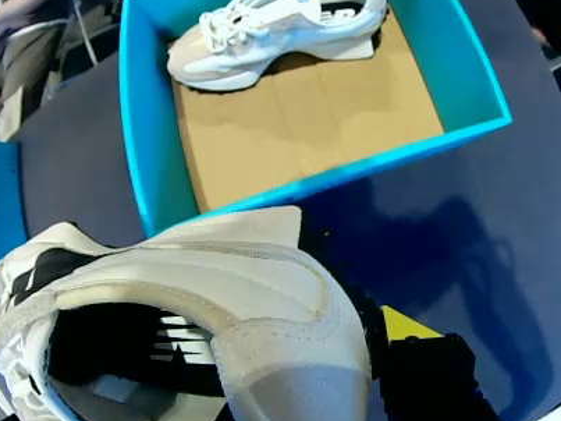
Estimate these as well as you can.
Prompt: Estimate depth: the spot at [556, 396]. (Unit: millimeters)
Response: 328

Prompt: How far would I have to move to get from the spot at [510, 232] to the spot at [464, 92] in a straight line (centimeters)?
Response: 23.7

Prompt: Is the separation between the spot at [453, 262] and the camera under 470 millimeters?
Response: Yes.

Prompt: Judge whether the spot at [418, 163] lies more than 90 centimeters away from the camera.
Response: No.

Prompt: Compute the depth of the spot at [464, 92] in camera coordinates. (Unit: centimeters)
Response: 27.7

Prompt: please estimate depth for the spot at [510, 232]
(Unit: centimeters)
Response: 34.8

